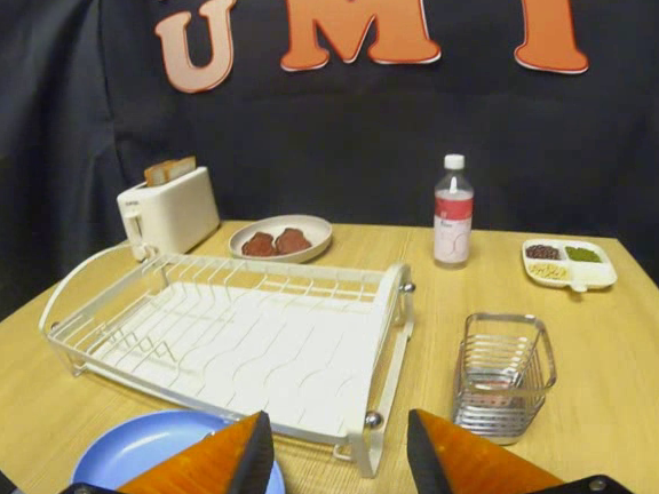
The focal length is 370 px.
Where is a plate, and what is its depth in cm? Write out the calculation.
Pixel: (311, 225)
Edges: (230, 238), (330, 238)
Size in pixels = 330 - 230 = 100 px
True size: about 19.2 cm
Depth = focal length * true size / size in pixels = 370 * 19.2 / 100 = 71.0 cm
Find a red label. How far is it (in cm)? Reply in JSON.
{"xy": [454, 208], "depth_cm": 50.8}
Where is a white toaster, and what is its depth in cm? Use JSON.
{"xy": [169, 212], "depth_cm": 63.2}
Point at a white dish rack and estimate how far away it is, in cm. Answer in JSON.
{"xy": [240, 337], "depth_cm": 43.0}
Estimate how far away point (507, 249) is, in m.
0.599
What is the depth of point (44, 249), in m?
0.826
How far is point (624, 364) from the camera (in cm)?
31.0
